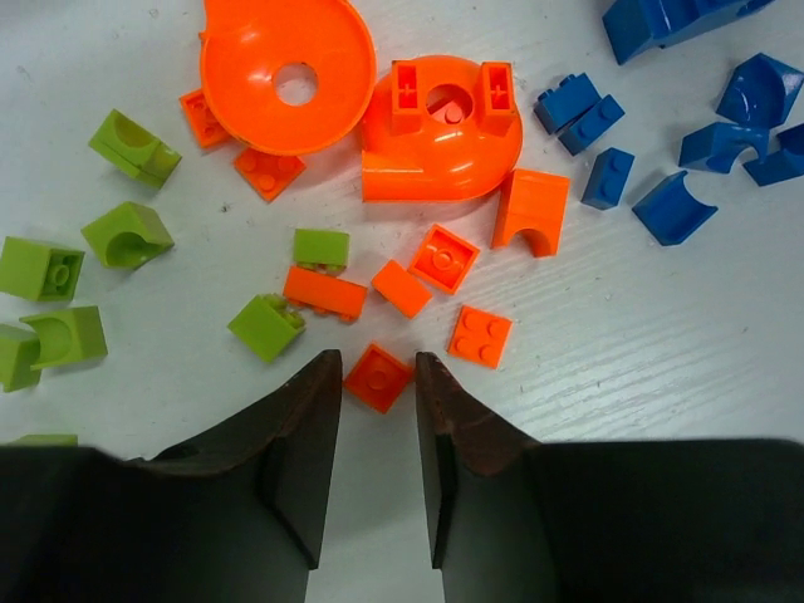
**Question:** If the orange square should be pushed toward the green brick at pixel column 266, row 327, do the fingers go on its left or right side in the camera image?
**Answer:** right

**Question:** If the orange square tows the green brick at pixel column 266, row 327 behind it, which way is the pair heading in the image, right or left?
**Answer:** right

